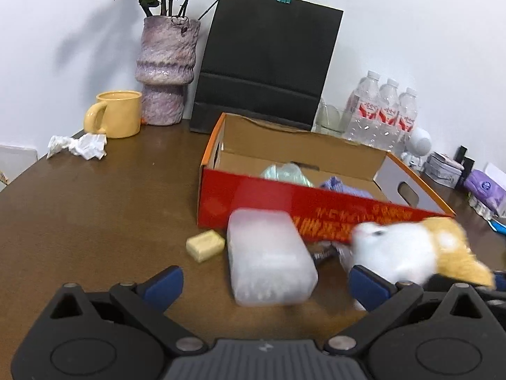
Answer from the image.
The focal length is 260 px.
**gripper aperture needed for the frosted plastic case in centimeters?**
6.7 centimeters

**Which is nearer in depth, the bench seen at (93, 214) or the frosted plastic case?**
the frosted plastic case

